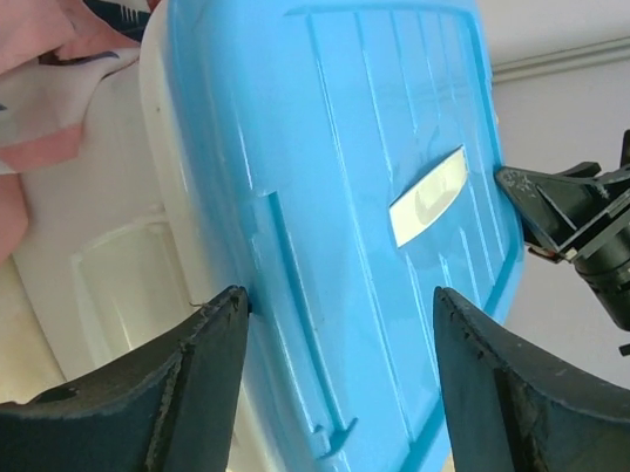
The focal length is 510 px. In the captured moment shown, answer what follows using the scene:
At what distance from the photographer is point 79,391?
0.242 feet

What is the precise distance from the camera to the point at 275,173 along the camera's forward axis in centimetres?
15.4

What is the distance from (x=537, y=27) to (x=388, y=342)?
75.6 centimetres

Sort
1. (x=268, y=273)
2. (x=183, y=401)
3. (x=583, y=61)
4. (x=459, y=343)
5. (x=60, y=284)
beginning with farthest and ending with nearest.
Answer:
(x=583, y=61) → (x=60, y=284) → (x=268, y=273) → (x=459, y=343) → (x=183, y=401)

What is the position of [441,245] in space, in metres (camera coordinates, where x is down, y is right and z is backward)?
(0.005, 0.068, -0.270)

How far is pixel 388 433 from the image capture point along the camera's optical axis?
19.4 cm

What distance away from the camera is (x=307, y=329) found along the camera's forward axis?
161 millimetres

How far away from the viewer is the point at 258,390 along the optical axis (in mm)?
159

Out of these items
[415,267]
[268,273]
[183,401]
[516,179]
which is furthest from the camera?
[516,179]

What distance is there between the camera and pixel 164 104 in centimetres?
14.9

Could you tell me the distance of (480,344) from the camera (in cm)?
9.8

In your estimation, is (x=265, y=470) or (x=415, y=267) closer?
(x=265, y=470)

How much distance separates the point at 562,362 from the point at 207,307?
0.256ft

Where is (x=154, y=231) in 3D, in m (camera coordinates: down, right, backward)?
(-0.002, -0.059, -0.190)

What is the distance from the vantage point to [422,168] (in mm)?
263

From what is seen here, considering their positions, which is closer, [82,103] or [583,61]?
[82,103]

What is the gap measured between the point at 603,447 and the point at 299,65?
15.0 centimetres

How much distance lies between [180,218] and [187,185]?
1.1 centimetres

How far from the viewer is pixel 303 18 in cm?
17.8

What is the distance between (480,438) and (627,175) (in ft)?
1.170

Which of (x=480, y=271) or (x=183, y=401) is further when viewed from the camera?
(x=480, y=271)

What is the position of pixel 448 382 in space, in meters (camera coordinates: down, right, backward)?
(0.036, 0.033, -0.124)

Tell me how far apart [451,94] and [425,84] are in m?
0.047
